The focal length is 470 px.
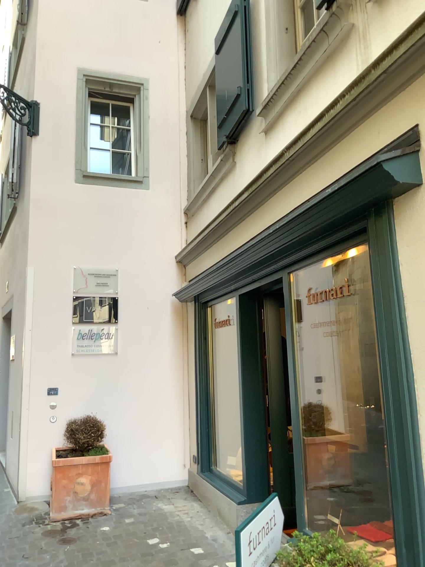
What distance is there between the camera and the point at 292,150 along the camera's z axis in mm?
2842

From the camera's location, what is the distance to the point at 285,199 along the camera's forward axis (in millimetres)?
3119

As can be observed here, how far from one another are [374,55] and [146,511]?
4.25m

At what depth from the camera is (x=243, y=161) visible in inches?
158

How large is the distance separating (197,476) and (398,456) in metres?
3.22

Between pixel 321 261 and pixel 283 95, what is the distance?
119 centimetres

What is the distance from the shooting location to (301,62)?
115 inches

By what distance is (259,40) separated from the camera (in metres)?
3.78

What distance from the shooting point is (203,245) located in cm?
487

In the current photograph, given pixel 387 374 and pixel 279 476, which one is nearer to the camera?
pixel 387 374

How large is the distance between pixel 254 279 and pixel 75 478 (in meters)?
2.59

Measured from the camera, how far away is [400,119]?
6.93ft

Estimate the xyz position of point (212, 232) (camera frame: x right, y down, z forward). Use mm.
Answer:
(-8, -460, 4402)

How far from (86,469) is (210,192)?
9.83ft

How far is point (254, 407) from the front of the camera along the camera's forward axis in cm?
409

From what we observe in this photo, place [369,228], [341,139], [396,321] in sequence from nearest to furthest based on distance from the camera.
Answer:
[396,321] → [369,228] → [341,139]

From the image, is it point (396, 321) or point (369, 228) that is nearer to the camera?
point (396, 321)

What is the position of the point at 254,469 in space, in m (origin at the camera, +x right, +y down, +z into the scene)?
(0.35, 1.60, 4.03)

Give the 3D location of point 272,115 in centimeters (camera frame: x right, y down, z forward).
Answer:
(43, -121, 342)

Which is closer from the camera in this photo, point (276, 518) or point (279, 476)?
point (276, 518)

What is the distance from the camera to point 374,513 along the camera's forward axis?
3672 millimetres

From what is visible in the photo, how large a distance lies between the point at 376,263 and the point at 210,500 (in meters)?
3.20

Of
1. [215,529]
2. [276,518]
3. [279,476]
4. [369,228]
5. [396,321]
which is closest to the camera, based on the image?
[276,518]
